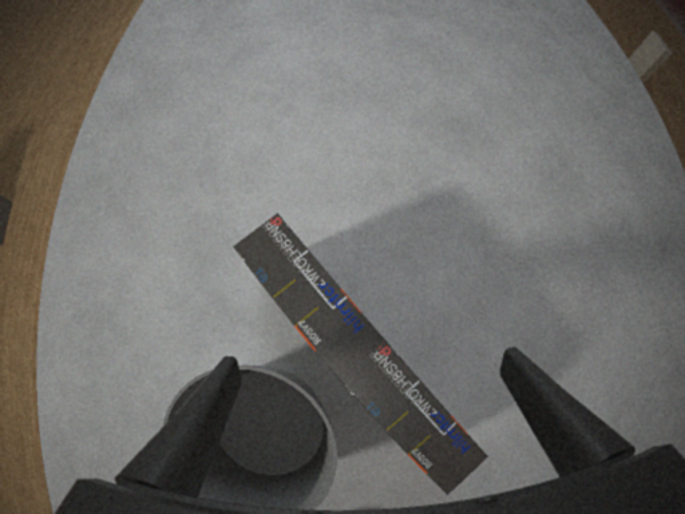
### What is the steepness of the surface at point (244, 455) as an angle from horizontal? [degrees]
0°.

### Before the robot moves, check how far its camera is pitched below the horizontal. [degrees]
74°.

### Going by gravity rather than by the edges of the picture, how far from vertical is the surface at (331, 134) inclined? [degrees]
90°.

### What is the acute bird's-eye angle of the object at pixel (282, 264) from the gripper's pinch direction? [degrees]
51°.

